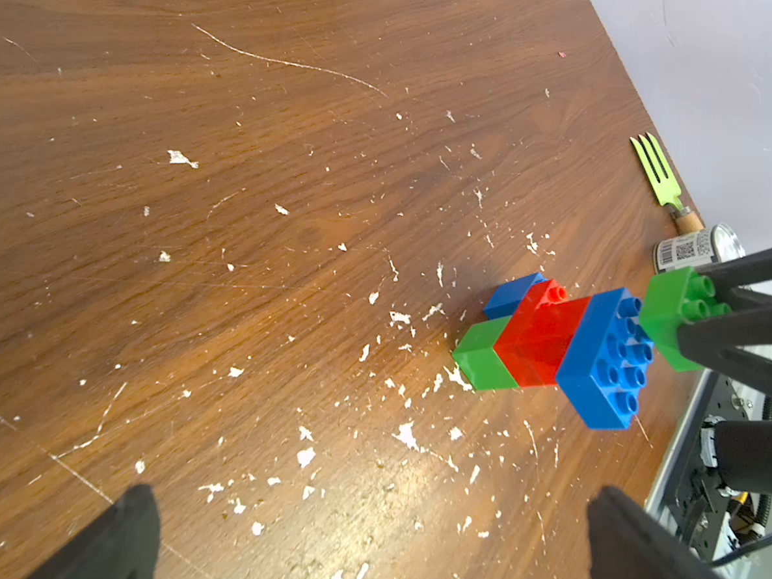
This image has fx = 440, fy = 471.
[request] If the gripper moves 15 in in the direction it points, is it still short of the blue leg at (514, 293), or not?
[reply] No.
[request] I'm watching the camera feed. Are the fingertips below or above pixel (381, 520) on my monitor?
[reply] Above.
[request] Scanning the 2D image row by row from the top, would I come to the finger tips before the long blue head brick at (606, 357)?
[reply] No.
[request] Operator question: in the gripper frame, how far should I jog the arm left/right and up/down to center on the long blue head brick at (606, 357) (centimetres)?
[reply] Right 11 cm, down 5 cm.
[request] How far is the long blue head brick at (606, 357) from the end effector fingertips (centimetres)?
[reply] 16 cm.
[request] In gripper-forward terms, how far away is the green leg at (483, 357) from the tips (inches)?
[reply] 6 in.
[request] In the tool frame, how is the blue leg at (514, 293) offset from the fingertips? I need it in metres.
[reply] Right 0.11 m, down 0.09 m, forward 0.21 m.
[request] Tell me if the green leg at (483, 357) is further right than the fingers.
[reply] Yes.
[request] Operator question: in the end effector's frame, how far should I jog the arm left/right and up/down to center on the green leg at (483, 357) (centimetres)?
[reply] Right 8 cm, down 11 cm.
